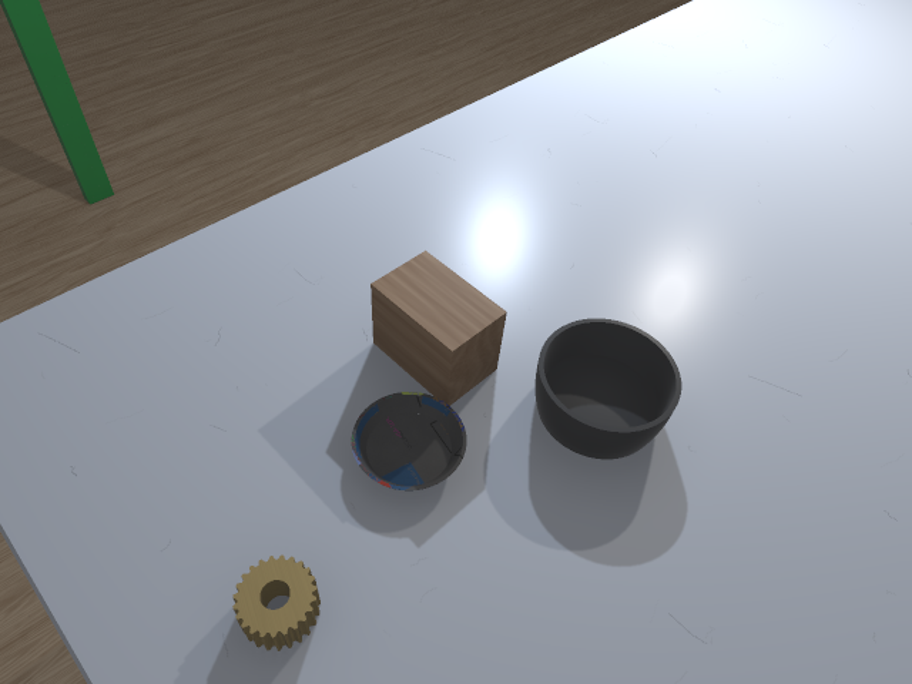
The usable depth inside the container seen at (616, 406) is 29 mm.
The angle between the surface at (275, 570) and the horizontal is 0 deg.
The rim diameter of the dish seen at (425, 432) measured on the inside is 61 mm.
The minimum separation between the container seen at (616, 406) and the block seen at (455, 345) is 25 mm.
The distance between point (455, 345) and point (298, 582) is 146 mm.
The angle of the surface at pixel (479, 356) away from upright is 0 deg.
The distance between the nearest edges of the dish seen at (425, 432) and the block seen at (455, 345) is 5 mm.
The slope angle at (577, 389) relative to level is 0 deg.
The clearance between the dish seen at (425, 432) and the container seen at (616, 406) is 47 mm.
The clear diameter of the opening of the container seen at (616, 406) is 78 mm.
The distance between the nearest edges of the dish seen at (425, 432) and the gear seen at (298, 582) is 58 mm.
